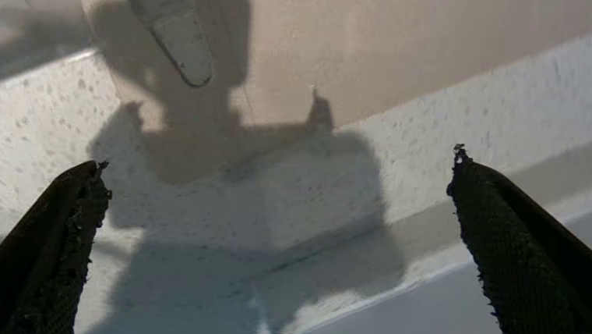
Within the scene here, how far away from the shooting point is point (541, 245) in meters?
0.102

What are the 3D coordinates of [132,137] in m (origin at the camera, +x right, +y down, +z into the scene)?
(-0.088, -0.016, 0.259)

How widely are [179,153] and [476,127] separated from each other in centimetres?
17.8

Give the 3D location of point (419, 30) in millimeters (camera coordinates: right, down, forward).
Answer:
(63, -71, 278)

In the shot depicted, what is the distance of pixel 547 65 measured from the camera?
1.030ft

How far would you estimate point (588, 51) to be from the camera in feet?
1.044

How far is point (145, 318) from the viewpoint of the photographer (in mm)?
308

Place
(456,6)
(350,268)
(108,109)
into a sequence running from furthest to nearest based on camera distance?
(350,268), (456,6), (108,109)

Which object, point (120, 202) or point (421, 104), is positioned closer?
point (120, 202)

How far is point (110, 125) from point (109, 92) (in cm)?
1.7

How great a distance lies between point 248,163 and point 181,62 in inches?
2.68

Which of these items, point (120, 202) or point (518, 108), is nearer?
point (120, 202)

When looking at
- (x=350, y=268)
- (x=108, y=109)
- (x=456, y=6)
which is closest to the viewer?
(x=108, y=109)

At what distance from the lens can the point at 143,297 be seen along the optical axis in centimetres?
30.2

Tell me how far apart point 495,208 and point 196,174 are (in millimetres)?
188

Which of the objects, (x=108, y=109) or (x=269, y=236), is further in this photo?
(x=269, y=236)

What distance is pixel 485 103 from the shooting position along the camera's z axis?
31.3 centimetres

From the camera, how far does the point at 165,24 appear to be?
0.780 feet

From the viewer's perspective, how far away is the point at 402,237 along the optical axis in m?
0.320

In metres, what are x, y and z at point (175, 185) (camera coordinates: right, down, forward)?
(-0.068, 0.010, 0.275)

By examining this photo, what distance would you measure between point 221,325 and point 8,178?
0.539 ft

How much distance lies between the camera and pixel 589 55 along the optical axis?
319 mm

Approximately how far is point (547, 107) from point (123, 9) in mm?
254
